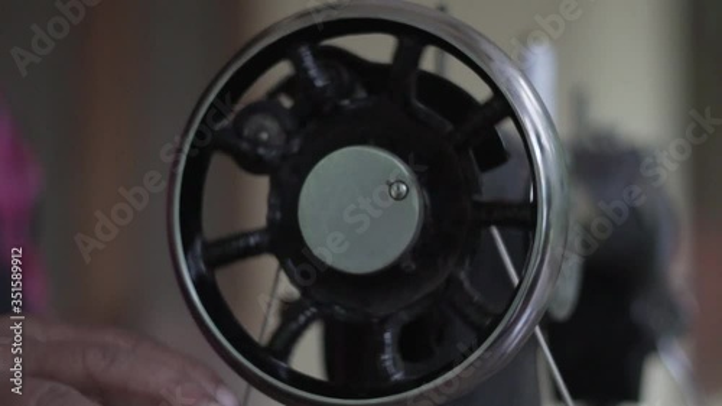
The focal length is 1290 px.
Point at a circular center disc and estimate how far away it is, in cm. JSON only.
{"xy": [360, 210], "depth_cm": 45.0}
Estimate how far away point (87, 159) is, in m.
0.498
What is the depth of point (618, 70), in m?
0.458
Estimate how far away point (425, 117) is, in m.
0.451
